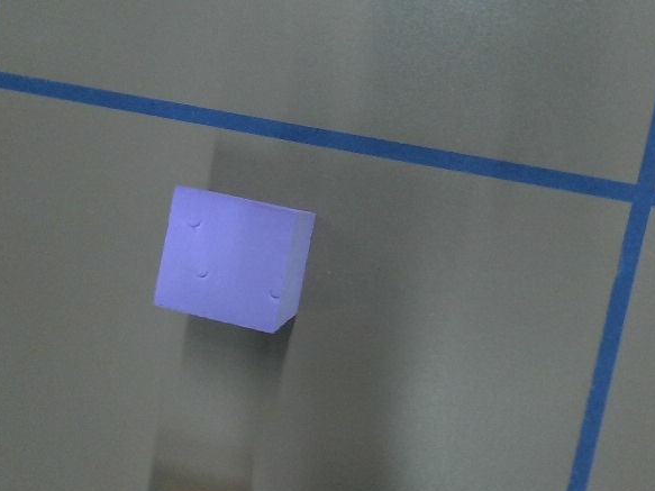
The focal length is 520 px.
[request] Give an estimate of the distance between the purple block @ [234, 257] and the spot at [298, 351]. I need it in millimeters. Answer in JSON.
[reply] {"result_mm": 86}
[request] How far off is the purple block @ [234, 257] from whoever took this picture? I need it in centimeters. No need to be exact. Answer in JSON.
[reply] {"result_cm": 25}
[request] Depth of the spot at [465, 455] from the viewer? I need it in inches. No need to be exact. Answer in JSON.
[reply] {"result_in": 12}
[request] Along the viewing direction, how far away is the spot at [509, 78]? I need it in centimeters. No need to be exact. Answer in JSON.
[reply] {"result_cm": 28}
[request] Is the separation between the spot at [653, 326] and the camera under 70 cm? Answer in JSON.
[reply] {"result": true}
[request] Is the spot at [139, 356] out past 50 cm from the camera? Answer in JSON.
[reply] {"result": false}
